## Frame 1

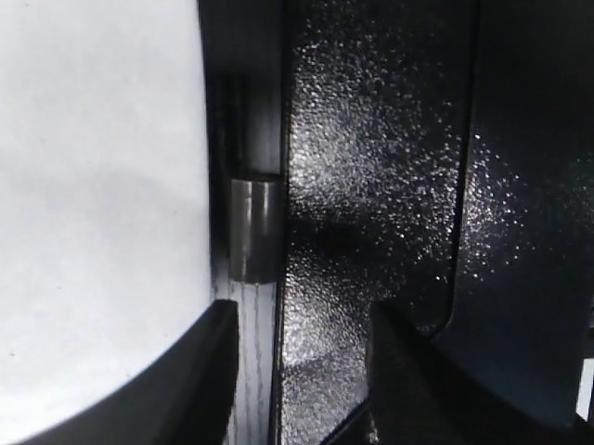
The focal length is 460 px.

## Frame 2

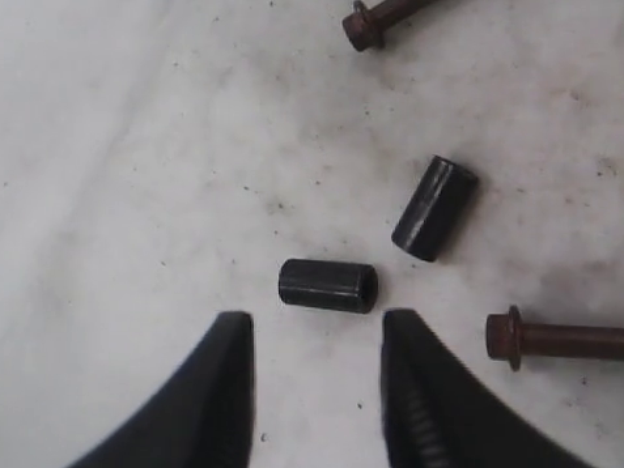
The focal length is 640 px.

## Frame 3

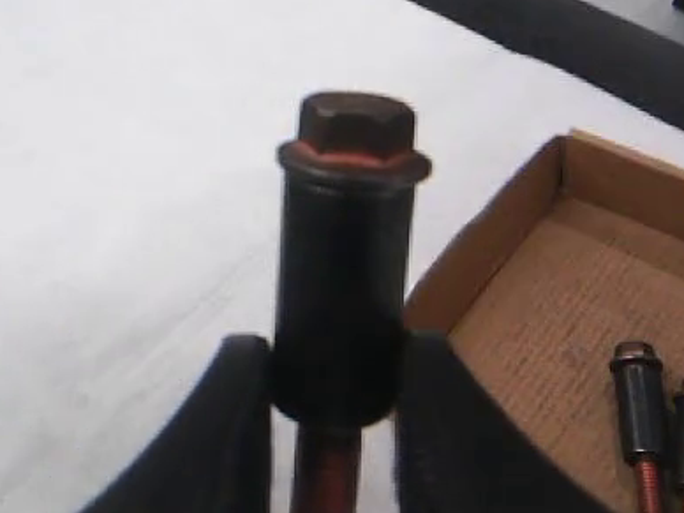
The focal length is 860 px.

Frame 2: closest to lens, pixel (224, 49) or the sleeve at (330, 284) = The sleeve at (330, 284).
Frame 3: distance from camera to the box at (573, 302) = 387 mm.
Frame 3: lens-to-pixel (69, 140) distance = 517 mm.
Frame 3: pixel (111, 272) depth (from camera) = 452 mm.
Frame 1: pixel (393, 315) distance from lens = 106 mm.
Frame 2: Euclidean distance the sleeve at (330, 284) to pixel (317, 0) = 114 mm.
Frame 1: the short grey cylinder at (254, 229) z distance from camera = 147 mm.
